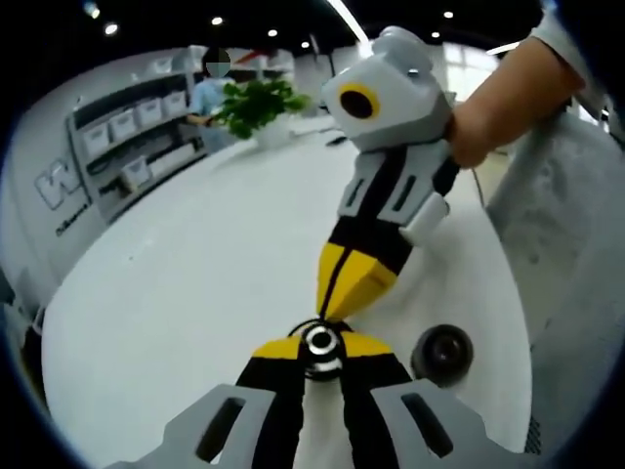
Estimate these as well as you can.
The camera is separated from the spot at (x=329, y=309) by 0.12 m.
The distance of the spot at (x=455, y=146) from the spot at (x=195, y=215) is about 0.43 m.
From the viewpoint of this photo, the spot at (x=300, y=148) is 0.64 m away.
